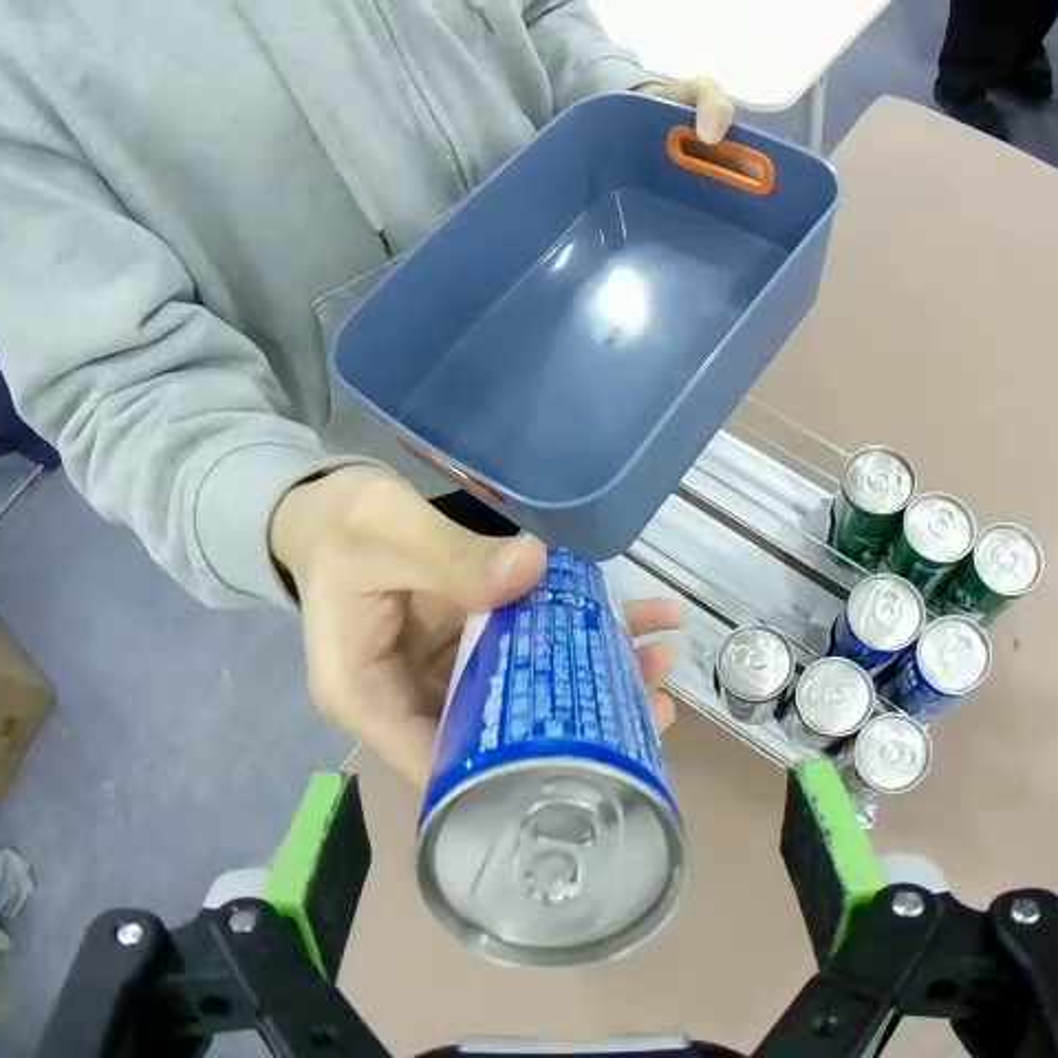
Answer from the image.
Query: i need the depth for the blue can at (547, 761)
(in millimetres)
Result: 121 mm
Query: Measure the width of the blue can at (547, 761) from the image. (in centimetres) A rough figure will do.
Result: 4 cm
